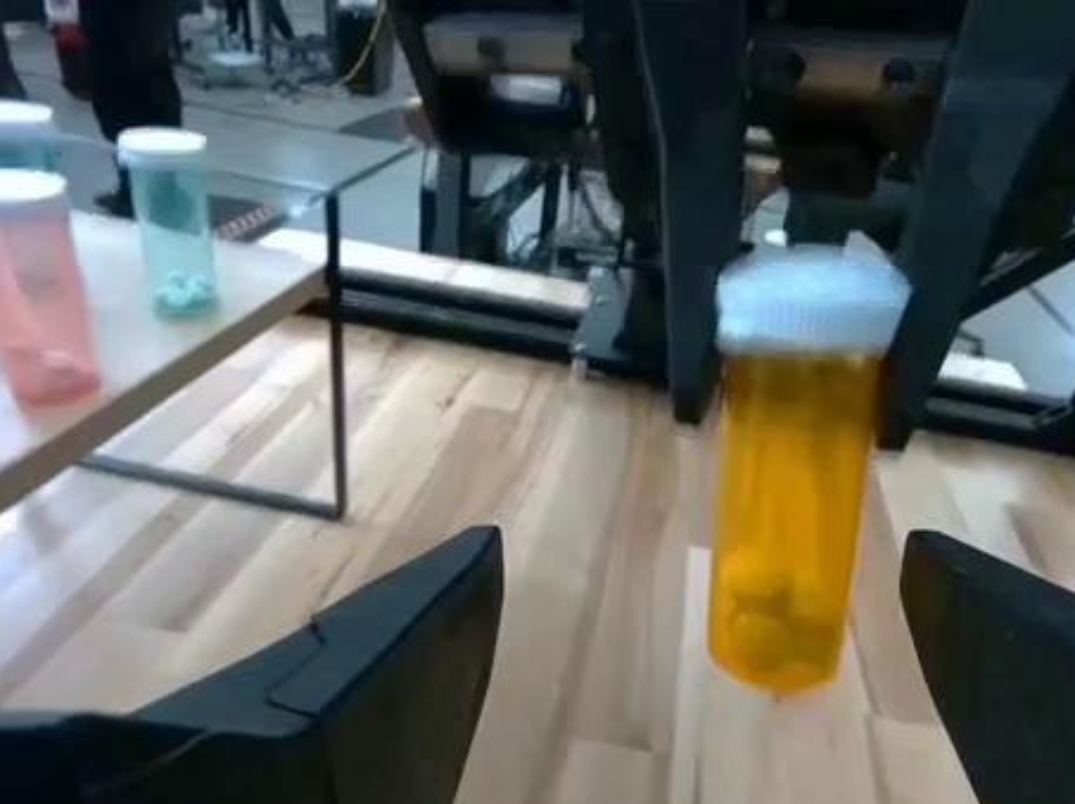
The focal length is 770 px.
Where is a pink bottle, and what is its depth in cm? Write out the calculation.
Position in the image: (8, 202)
Edges: (0, 169), (47, 402)
Apparent size = √((47 - 0)² + (402 - 169)²) = 238 px
Real size ≈ 6.4 cm
Depth = focal length × real size / apparent size = 770 × 6.4 / 238 = 20.7 cm
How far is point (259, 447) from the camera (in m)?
0.463
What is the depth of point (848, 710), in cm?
36.1
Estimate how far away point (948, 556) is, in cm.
9.6
